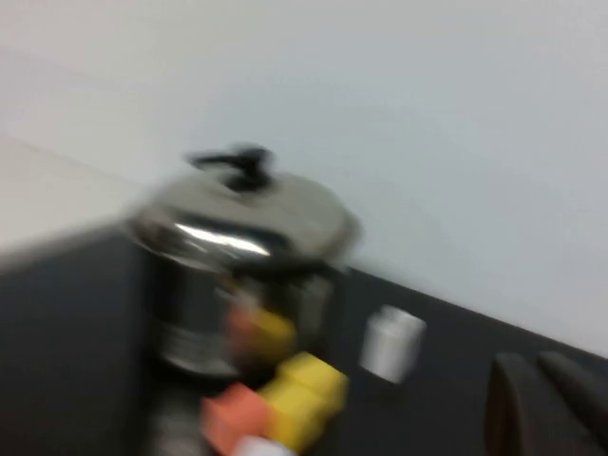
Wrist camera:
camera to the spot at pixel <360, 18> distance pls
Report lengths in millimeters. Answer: 681 millimeters.
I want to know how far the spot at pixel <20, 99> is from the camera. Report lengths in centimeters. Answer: 114.4 centimeters.
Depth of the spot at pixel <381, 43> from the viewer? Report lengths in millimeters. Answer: 676 millimeters.
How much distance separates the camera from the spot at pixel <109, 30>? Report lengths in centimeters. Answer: 93.4 centimeters.
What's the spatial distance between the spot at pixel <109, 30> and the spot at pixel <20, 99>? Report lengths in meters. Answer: 0.328 meters.
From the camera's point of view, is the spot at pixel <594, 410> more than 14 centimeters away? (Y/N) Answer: N.
